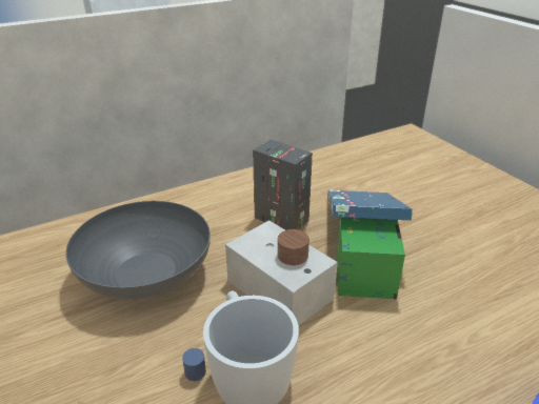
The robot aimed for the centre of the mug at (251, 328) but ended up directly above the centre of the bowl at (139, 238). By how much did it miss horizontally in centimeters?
20

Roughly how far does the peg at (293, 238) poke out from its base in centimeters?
2

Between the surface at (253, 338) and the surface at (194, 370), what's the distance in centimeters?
7

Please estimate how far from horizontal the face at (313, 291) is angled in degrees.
90

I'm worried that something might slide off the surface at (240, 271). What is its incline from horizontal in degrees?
90

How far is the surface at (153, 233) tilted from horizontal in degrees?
36

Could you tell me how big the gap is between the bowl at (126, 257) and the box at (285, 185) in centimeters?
9

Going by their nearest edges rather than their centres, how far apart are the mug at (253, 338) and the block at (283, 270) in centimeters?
3

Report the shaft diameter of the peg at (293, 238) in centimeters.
3

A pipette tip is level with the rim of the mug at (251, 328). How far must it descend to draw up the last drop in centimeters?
7

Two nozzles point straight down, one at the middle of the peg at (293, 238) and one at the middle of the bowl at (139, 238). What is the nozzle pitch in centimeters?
18

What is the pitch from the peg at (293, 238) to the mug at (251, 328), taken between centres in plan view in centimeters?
13

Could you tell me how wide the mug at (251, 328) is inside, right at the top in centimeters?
8

